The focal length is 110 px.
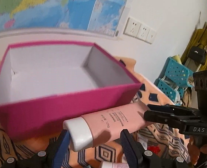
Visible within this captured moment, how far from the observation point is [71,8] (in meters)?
0.307

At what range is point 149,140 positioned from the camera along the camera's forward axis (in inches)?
9.90

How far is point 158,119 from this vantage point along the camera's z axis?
0.517ft

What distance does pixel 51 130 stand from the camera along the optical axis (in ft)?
0.595

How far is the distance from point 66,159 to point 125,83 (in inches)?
8.97

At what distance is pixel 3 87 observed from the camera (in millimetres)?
157

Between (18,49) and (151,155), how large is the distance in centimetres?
36.8

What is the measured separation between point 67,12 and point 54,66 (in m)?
0.193

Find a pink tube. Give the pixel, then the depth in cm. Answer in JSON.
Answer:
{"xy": [109, 123], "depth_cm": 13.4}

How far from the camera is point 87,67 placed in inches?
17.36

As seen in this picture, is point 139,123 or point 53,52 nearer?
point 139,123

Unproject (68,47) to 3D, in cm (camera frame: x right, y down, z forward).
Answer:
(-11.1, -12.2, 34.8)

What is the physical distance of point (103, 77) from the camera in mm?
373

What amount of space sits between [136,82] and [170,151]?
218 mm

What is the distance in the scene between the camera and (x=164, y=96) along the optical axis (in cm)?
47.5

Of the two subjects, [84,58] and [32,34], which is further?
[84,58]

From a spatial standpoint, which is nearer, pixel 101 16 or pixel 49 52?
pixel 49 52

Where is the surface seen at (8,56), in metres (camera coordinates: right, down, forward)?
(-0.247, -0.087, 0.216)
